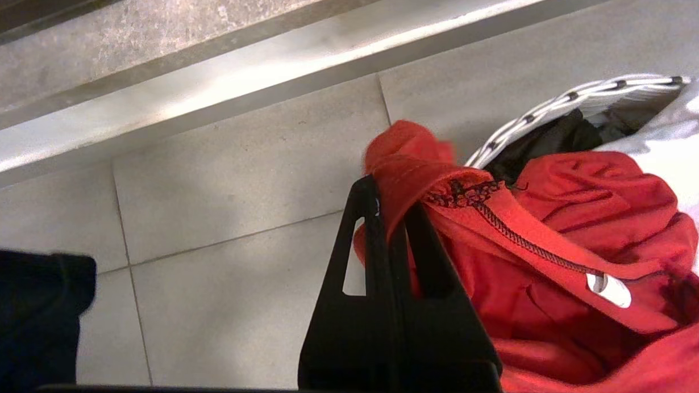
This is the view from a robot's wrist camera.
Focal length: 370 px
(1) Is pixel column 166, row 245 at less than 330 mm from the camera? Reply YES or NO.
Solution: NO
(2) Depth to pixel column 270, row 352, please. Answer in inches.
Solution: around 29.3 in
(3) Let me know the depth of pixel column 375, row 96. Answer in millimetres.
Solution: around 803 mm
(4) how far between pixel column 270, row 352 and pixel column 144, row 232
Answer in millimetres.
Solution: around 383 mm
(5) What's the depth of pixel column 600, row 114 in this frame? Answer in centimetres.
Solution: around 39.2 cm
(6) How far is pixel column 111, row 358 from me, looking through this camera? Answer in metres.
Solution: around 0.767 m
